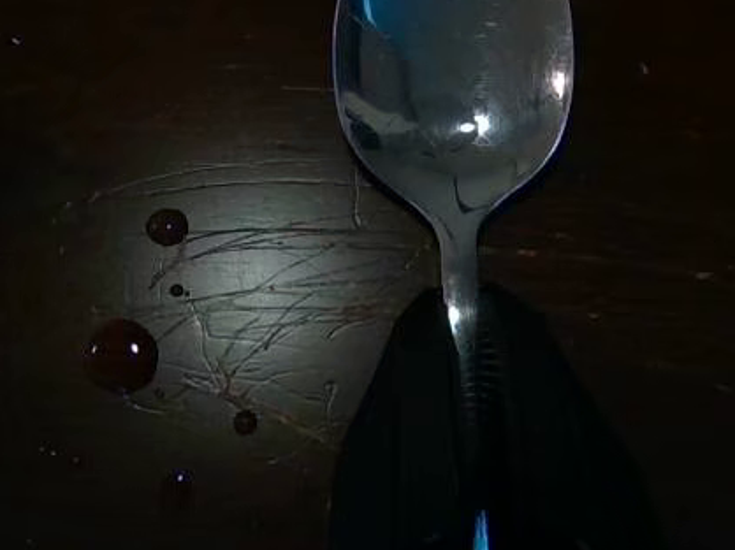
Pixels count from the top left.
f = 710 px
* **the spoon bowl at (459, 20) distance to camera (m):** 0.106
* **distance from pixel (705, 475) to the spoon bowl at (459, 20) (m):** 0.080
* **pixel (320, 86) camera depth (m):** 0.130
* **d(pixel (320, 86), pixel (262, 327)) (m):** 0.046
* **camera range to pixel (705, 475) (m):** 0.110
